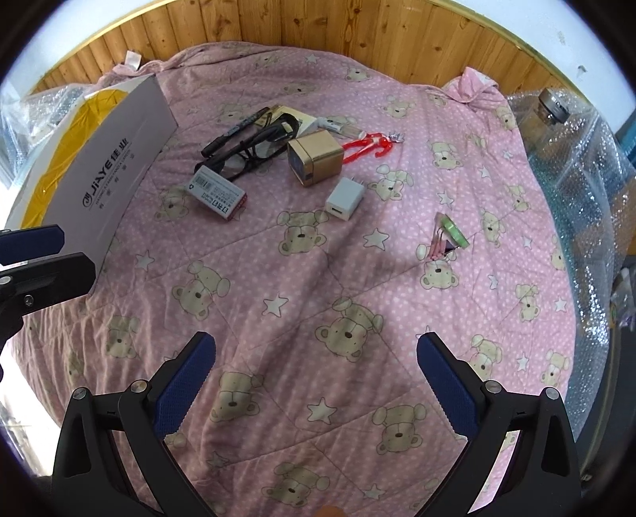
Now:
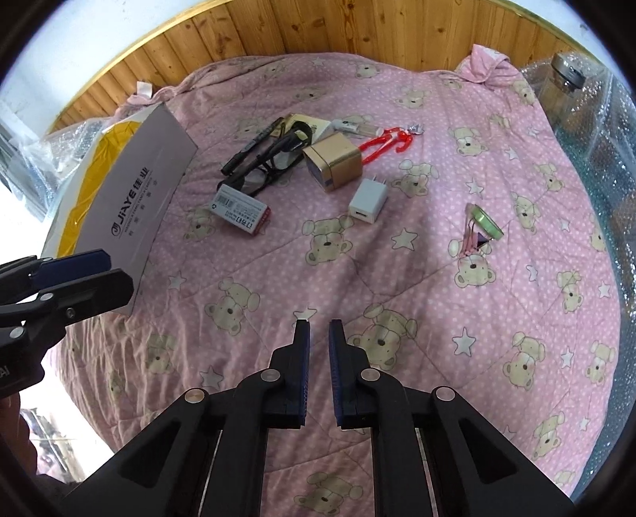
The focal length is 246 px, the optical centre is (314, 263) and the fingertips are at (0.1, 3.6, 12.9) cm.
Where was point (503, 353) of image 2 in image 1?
[463, 352]
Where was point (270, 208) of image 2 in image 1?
[247, 195]
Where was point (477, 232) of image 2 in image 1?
[445, 239]
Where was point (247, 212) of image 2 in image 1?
[224, 197]
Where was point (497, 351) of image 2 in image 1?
[457, 350]
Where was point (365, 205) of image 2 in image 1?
[342, 202]
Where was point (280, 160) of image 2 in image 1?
[261, 149]
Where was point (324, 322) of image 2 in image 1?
[294, 312]
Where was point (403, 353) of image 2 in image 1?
[369, 347]
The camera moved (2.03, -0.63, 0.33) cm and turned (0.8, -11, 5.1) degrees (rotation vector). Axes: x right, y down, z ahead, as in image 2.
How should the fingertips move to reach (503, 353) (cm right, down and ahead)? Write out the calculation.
Same point in image 1: (463, 352)
Lens distortion: too large to triangulate
Depth ≈ 18.6 cm
Right of the camera ≈ 19.7 cm
Down from the camera ≈ 9.4 cm
From the fingertips = (right, down, depth) − fingertips = (19.7, 9.4, 18.6) − (0.1, 3.6, 12.9) = (19.6, 5.8, 5.7) cm
If I closed now, would that point be between the fingertips? no
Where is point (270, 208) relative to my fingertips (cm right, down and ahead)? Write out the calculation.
Same point in image 1: (247, 195)
Lens distortion: too large to triangulate
Depth ≈ 29.0 cm
Right of the camera ≈ -5.4 cm
Down from the camera ≈ -6.7 cm
From the fingertips = (right, down, depth) − fingertips = (-5.4, -6.7, 29.0) − (0.1, 3.6, 12.9) = (-5.5, -10.3, 16.1) cm
If I closed now, would that point be between the fingertips? no
